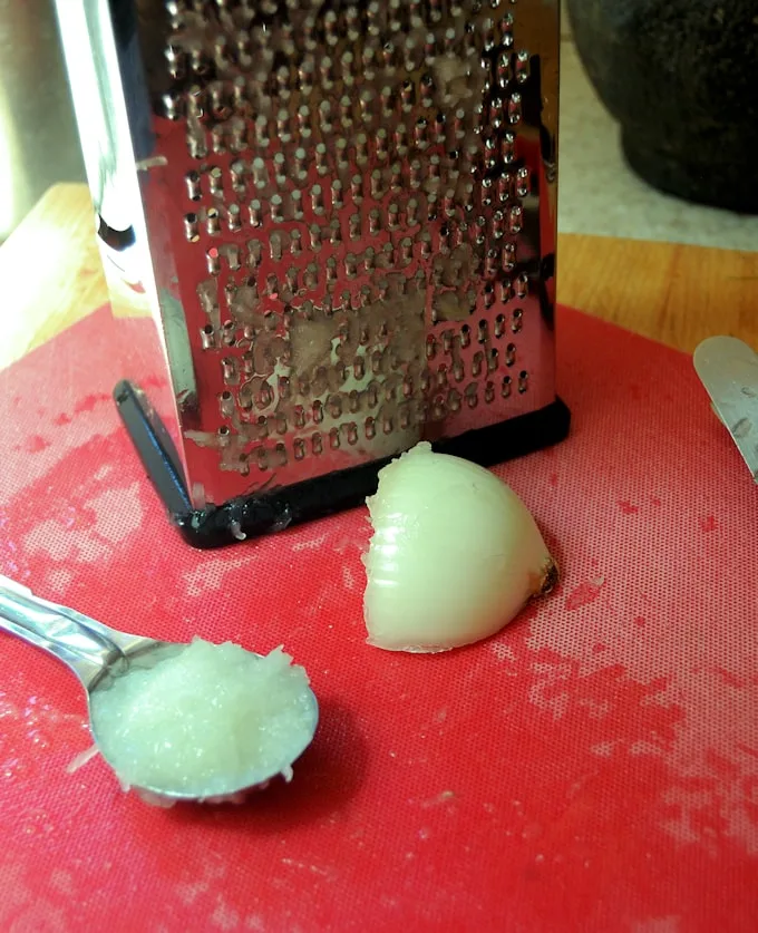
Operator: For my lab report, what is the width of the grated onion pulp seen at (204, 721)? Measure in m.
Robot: 0.048 m
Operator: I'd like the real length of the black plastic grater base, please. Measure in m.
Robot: 0.109 m
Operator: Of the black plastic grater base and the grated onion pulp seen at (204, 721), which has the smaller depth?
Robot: the grated onion pulp
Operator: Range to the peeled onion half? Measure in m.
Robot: 0.364 m
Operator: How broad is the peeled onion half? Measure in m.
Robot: 0.045 m
